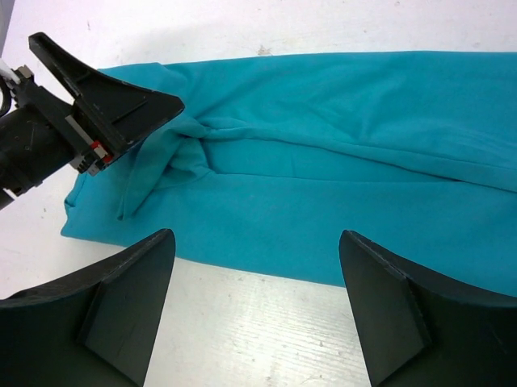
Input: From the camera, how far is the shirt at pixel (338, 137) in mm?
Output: The camera sees the shirt at pixel (338, 137) at a depth of 303 millimeters.
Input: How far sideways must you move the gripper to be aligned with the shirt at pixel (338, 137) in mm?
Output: The left-right offset of the shirt at pixel (338, 137) with respect to the end effector is 81 millimeters right.
